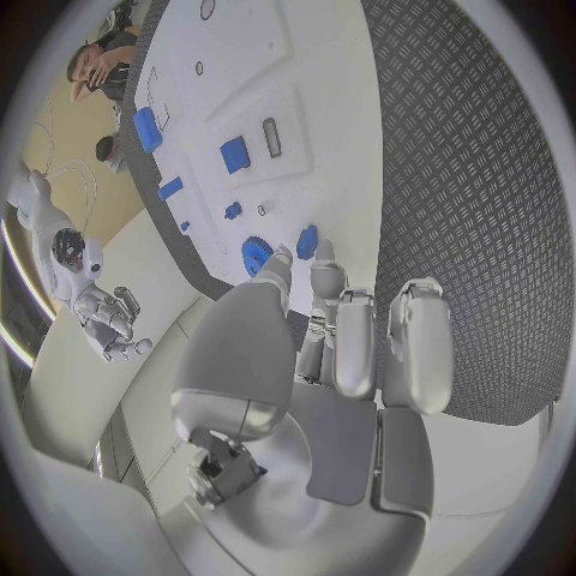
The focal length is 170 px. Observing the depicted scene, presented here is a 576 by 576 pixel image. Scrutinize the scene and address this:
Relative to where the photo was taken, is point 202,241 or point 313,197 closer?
point 313,197

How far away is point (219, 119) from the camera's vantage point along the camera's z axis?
0.371 ft

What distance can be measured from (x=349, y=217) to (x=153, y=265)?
1421 mm

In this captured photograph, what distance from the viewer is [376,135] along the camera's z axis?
75 mm

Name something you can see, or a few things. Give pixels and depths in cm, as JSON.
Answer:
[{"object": "white task board", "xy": [330, 108], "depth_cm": 7.7}, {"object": "blue gear", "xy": [253, 252], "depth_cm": 19.9}]

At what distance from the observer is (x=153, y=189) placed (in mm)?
290

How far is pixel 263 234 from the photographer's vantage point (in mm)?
187

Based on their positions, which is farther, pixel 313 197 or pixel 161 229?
pixel 161 229

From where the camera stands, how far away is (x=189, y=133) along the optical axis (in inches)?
5.53

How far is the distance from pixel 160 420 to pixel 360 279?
1.292 meters

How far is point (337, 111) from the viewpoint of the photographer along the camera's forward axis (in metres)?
0.076

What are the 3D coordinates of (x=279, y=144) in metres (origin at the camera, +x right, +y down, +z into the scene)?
(-0.009, -0.087, 0.104)

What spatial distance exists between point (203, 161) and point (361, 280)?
208 mm

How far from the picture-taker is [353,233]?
0.419 ft

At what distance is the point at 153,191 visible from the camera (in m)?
0.296

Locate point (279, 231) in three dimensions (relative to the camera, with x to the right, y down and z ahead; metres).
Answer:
(-0.013, -0.050, 0.170)

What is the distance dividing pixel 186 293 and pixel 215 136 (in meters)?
1.453

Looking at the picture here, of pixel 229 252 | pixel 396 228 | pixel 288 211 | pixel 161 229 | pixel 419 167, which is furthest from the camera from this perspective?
pixel 161 229
